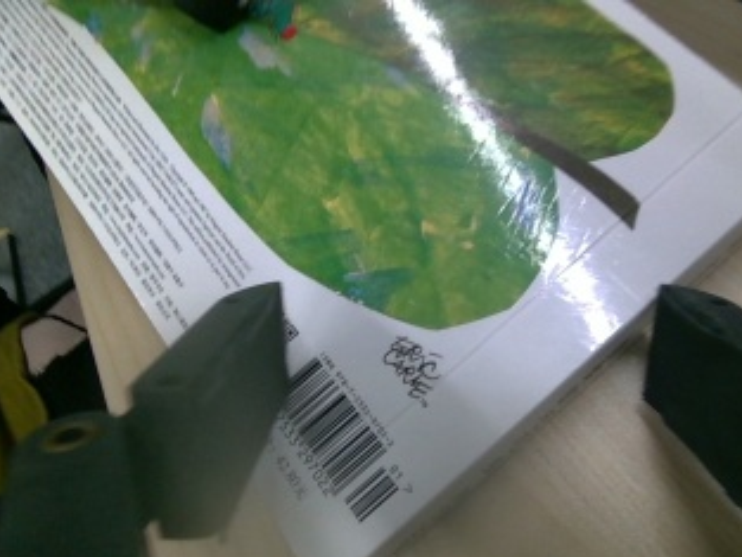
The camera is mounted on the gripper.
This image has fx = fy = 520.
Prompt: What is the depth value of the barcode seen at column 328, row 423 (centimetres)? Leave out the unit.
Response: 9.0

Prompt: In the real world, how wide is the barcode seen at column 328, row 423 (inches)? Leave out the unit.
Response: 0.4

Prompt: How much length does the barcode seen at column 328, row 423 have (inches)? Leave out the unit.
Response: 0.8

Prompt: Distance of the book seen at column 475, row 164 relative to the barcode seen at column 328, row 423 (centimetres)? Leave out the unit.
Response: 5.5

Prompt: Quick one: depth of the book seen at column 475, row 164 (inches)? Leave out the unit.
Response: 3.9

